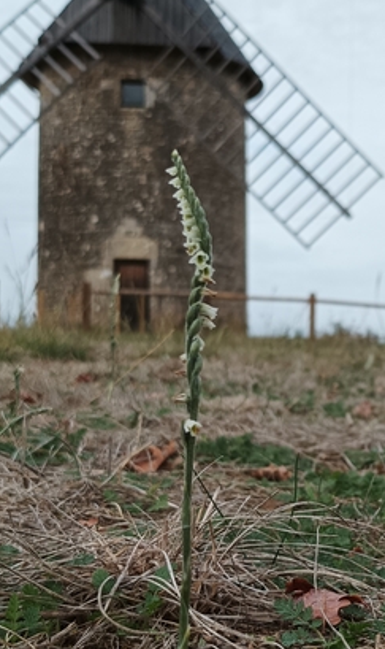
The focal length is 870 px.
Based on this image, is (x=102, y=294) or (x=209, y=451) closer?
(x=209, y=451)

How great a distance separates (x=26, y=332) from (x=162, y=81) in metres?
9.41

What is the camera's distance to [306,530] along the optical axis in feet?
7.57

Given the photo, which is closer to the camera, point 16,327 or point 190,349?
point 190,349

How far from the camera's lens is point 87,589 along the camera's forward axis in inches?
72.2

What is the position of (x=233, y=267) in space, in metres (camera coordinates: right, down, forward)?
(0.76, -1.06, 16.13)

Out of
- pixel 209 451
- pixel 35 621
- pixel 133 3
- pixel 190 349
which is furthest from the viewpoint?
pixel 133 3

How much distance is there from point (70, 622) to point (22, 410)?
6.66 feet

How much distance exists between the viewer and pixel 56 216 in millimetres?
15406

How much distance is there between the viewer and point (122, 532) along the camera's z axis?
2176 mm

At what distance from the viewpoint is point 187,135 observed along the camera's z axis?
50.6ft

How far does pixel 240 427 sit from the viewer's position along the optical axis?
14.2ft

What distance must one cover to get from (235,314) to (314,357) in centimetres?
648

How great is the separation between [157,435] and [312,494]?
1.12 m

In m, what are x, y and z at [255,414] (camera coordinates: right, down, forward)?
(0.35, 0.50, 4.93)

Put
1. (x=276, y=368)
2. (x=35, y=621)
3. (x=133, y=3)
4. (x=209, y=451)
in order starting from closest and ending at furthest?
(x=35, y=621) → (x=209, y=451) → (x=276, y=368) → (x=133, y=3)

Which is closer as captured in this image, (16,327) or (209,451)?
(209,451)

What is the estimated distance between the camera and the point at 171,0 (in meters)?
14.4

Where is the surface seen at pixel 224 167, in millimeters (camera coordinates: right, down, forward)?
(562, -2793, 15493)

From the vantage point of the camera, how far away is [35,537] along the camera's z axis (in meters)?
2.08

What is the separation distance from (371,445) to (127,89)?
12220 millimetres

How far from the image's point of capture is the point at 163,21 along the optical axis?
14.4 meters

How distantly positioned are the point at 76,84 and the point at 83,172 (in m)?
1.60
